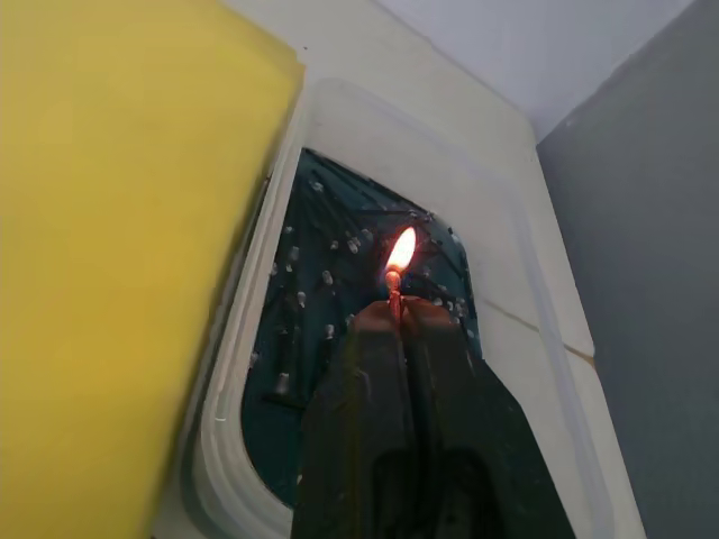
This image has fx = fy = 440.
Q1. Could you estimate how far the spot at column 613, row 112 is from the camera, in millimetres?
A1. It's roughly 522 millimetres from the lens.

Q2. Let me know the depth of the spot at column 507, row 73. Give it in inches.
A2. Looks like 22.5 inches.

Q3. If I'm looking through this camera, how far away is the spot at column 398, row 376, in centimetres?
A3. The camera is 6.7 centimetres from the spot at column 398, row 376.

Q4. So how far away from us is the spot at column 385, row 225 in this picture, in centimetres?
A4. Estimated at 24.3 centimetres.

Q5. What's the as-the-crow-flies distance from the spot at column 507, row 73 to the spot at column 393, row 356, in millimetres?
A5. Approximately 603 millimetres.

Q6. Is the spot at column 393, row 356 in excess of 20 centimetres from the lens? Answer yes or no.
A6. No

